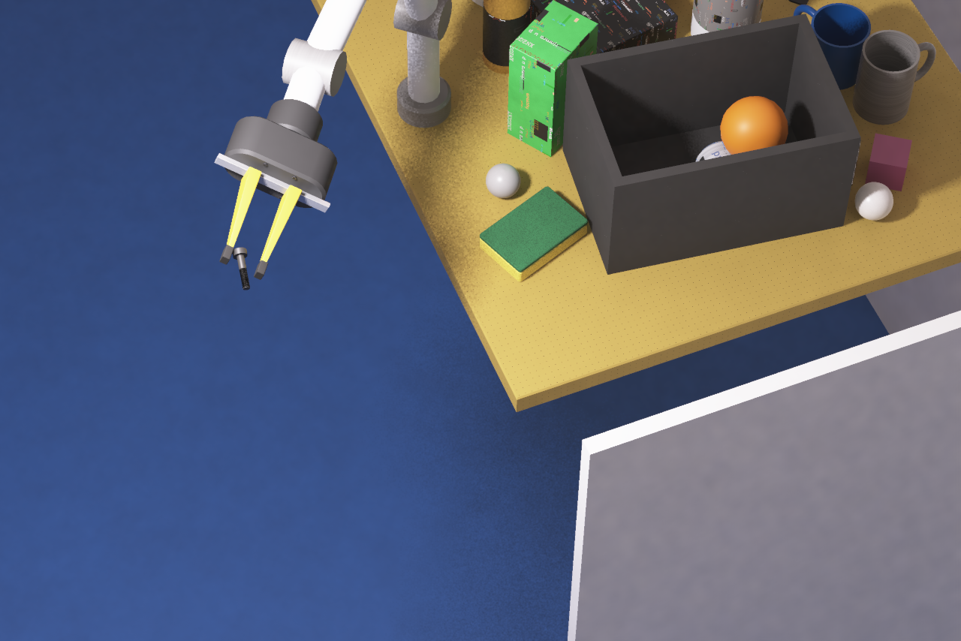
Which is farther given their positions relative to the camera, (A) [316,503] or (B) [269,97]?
(B) [269,97]

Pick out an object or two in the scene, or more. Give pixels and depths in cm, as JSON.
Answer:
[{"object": "sponge", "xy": [533, 233], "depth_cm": 316.7}, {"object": "mug", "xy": [839, 37], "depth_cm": 336.2}]

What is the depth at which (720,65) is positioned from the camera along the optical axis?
320.2 cm

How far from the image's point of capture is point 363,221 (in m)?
4.385

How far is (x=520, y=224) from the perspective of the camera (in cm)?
317.5

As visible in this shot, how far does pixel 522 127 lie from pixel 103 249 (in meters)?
1.285

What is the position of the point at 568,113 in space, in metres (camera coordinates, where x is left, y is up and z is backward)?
(-0.107, 0.251, -3.195)

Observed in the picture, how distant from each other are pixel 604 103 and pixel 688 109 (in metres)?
0.119

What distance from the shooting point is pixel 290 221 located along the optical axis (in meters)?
4.384

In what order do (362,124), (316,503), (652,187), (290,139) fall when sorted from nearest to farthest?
(290,139) → (652,187) → (316,503) → (362,124)

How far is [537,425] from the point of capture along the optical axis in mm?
4153

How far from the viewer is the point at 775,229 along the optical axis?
3178 mm

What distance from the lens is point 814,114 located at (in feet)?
10.459

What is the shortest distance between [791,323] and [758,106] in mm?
1171

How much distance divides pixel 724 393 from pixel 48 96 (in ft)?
6.683

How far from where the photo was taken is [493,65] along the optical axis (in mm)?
3341

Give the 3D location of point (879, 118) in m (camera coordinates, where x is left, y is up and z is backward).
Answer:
(-0.500, 0.254, -3.295)

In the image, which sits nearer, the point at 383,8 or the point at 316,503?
the point at 383,8
